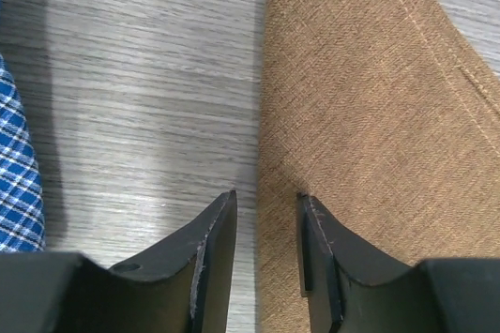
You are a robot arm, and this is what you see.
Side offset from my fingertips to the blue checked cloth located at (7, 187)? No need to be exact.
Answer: Just about 9 cm left.
